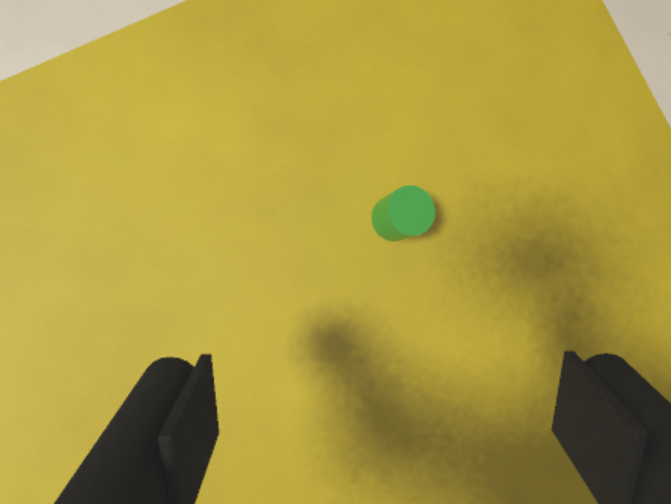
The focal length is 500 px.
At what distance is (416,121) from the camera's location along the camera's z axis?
0.20 meters

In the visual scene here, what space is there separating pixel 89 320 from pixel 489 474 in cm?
16.1

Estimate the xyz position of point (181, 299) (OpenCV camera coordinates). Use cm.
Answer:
(-5.3, 1.7, 17.4)

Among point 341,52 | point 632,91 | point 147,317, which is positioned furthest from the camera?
point 632,91

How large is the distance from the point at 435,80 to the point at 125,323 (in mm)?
152

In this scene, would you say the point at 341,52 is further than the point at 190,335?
Yes

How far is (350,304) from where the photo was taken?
0.621 feet

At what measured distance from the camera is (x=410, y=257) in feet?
0.65

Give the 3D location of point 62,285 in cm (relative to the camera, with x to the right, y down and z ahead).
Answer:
(-8.9, 1.1, 16.4)

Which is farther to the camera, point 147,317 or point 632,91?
point 632,91

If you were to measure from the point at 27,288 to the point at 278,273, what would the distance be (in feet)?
0.27

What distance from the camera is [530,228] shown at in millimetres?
213

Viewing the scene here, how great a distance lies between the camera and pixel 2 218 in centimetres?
16.2

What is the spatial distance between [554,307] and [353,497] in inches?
4.51

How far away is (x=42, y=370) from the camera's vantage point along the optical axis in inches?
6.32

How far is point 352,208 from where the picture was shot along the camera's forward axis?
0.633 feet

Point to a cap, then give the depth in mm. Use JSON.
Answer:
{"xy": [403, 213], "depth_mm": 178}

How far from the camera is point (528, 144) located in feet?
0.71
